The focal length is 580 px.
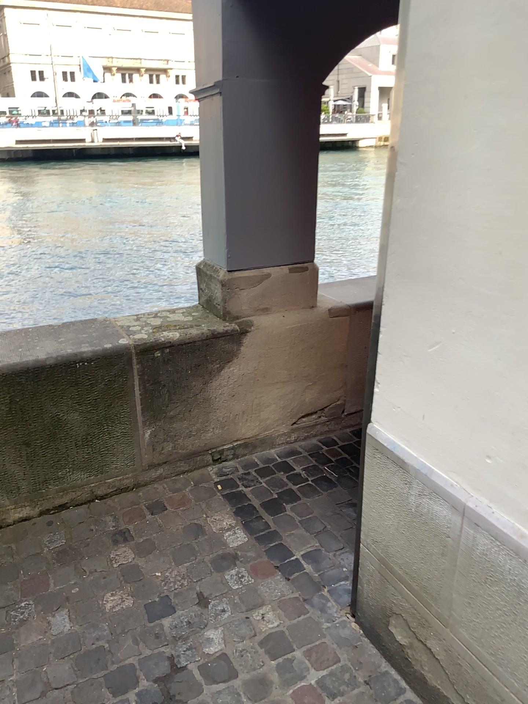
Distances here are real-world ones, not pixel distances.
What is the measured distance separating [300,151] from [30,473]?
1.76 m

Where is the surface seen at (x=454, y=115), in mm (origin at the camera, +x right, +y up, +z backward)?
(404, 485, -1239)

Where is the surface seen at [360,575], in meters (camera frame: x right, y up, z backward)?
(0.30, -0.72, -1.82)

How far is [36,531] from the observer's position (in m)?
2.35

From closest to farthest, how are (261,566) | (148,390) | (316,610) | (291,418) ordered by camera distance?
(316,610)
(261,566)
(148,390)
(291,418)

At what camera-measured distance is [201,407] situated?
8.73 feet

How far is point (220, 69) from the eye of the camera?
2.32 m

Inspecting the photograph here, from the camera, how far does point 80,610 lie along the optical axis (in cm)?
196

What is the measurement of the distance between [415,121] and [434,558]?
42.0 inches

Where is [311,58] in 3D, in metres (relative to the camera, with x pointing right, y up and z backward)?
(0.20, 1.20, -2.45)

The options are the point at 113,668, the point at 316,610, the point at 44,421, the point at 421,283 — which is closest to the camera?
the point at 421,283

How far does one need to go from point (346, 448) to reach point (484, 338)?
5.76 feet

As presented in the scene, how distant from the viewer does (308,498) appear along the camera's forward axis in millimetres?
2523

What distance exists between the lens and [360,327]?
292 centimetres

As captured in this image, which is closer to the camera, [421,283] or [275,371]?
[421,283]

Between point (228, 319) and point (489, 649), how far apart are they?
67.3 inches

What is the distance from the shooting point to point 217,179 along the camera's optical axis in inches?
98.3

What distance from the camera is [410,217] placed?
1411 millimetres

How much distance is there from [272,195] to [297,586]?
1.60 m

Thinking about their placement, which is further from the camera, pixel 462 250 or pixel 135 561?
pixel 135 561

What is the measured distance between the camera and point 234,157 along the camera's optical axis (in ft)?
7.98

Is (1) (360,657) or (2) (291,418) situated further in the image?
(2) (291,418)

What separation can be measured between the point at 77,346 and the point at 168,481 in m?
0.74
